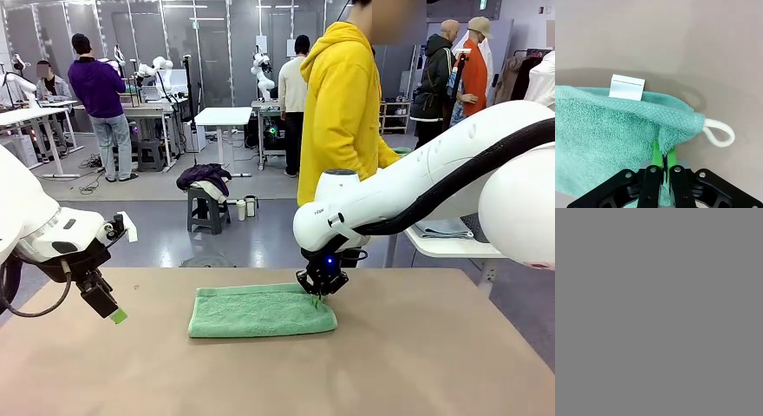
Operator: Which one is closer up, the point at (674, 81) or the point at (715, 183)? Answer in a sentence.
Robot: The nearer one is the point at (715, 183).
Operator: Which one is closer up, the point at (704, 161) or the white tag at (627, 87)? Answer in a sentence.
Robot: The nearer one is the white tag at (627, 87).
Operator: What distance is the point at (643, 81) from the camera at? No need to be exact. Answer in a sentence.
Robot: The point at (643, 81) sits about 136 mm away.
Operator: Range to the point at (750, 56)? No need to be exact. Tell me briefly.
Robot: 121 mm.
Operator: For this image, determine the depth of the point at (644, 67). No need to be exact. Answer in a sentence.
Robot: I'd estimate 134 mm.
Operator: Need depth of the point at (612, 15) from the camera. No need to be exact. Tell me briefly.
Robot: 120 mm, roughly.
